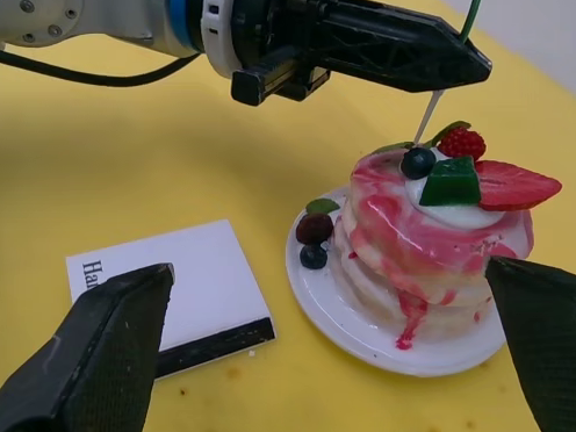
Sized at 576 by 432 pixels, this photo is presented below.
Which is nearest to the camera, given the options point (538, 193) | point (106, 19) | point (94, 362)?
point (94, 362)

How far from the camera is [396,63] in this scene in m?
0.180

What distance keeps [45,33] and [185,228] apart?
0.113 meters

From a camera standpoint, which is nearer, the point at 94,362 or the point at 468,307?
the point at 94,362

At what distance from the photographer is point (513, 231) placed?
0.185 m

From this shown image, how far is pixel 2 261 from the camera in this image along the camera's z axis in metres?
0.223

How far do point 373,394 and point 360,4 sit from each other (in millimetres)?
167

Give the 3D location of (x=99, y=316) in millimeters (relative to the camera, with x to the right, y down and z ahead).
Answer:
(-29, 16, 70)

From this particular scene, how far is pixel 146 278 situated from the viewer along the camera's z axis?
0.087 m

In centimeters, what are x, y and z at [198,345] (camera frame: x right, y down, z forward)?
(-4.0, 5.8, 20.3)

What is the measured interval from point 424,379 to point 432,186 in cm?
9.5

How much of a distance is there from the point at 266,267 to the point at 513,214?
12.2 cm

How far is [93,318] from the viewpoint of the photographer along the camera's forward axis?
0.069m

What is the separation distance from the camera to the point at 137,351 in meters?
0.079

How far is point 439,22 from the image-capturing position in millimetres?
172

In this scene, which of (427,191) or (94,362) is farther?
(427,191)

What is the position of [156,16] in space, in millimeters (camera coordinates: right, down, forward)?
(-60, -90, 208)

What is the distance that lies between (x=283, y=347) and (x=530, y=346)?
5.59 inches

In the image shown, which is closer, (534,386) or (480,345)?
(534,386)

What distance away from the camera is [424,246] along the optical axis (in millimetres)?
178

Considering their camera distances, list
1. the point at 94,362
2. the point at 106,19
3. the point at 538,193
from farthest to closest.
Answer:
1. the point at 106,19
2. the point at 538,193
3. the point at 94,362

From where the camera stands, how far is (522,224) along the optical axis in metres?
0.189

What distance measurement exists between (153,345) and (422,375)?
148 millimetres
